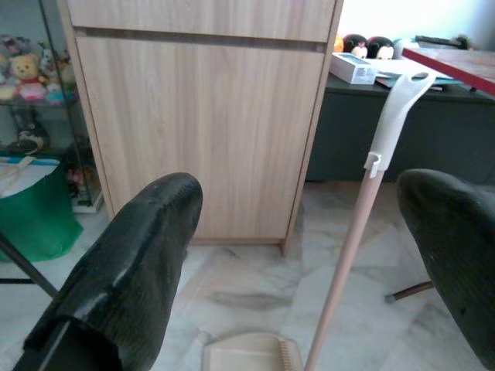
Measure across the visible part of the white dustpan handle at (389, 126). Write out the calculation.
Actual size ≈ 10.3 cm
Edge pixels: (367, 169), (415, 79)
Apparent size = √((415 − 367)² + (169 − 79)²) = 102 px
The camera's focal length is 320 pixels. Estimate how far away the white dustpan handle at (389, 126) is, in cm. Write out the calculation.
Depth = focal length × actual size / apparent size = 320 × 10.3 / 102 = 32.3 cm
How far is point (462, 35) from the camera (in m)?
1.257
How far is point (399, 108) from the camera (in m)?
0.313
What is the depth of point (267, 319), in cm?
90.4
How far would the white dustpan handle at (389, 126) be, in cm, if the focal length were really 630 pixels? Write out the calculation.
Depth = focal length × actual size / apparent size = 630 × 10.3 / 102 = 63.6 cm
